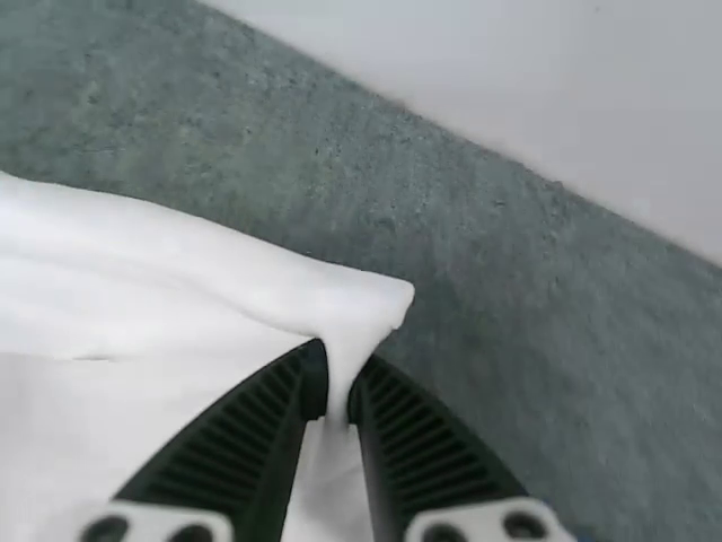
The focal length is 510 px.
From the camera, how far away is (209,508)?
7.9cm

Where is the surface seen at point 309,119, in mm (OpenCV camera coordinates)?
(-45, -109, 363)

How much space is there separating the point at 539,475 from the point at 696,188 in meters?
0.236

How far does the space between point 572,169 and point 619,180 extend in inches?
1.39

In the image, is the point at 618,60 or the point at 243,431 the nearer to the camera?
the point at 243,431

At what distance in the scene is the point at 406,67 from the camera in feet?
1.196

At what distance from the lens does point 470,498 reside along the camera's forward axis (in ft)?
0.272

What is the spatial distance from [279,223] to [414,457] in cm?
25.8

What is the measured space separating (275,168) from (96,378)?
0.614ft

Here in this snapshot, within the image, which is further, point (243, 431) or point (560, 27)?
point (560, 27)

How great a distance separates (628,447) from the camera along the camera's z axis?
1.161ft

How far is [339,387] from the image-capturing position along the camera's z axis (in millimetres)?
131

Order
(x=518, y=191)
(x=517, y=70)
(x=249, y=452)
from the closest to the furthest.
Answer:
(x=249, y=452) → (x=517, y=70) → (x=518, y=191)

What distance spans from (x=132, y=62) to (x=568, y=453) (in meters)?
0.389

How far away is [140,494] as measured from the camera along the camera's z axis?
0.080 meters

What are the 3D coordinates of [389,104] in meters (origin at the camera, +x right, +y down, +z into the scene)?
(0.013, -0.127, 0.387)

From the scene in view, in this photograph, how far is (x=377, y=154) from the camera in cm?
37.0

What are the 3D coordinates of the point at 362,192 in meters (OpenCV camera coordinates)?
(-0.007, -0.056, 0.357)

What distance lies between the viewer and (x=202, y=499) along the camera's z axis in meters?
0.080

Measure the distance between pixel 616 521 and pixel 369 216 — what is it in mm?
260

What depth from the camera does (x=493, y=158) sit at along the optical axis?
398 mm

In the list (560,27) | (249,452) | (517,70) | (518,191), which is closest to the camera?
(249,452)

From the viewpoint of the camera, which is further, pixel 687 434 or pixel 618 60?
pixel 687 434
